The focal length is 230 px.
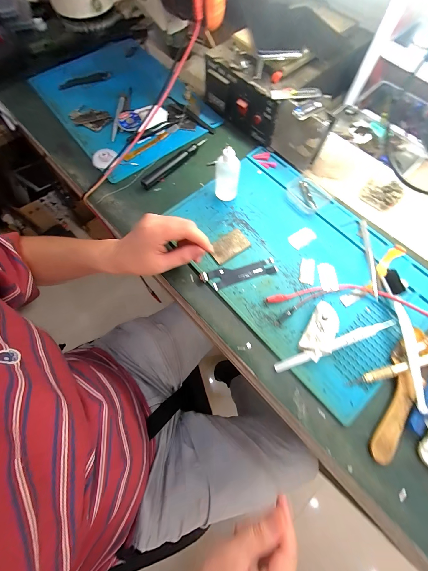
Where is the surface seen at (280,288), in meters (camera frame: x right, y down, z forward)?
(0.095, 0.004, 0.328)

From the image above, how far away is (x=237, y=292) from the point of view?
327 mm

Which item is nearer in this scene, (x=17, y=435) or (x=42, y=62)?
(x=17, y=435)

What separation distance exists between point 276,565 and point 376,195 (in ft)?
1.610

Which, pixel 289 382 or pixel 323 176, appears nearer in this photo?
pixel 289 382

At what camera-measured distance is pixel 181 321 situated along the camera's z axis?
52.3 centimetres

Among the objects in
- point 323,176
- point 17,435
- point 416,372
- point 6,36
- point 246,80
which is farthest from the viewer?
point 6,36

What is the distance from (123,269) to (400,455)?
39.7 cm

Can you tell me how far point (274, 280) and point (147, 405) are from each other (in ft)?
1.121

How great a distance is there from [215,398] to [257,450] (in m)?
0.532

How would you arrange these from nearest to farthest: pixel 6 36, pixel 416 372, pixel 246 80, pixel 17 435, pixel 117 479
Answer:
1. pixel 17 435
2. pixel 416 372
3. pixel 117 479
4. pixel 246 80
5. pixel 6 36

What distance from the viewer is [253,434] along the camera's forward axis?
49.5 cm

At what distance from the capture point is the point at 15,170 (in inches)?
39.51

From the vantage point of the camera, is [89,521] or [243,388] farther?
[243,388]

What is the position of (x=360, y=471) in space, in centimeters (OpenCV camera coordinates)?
(16.2, 20.4, 25.3)

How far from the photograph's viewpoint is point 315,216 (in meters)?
0.359

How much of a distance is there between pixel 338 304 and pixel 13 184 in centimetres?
138.8

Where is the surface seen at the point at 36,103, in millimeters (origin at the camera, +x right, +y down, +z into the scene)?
(-343, -352, 445)

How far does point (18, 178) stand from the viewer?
40.47 inches

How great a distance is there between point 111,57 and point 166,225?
1.628 ft

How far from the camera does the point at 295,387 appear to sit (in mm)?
284

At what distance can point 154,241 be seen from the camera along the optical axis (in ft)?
0.903

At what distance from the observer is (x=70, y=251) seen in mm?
338
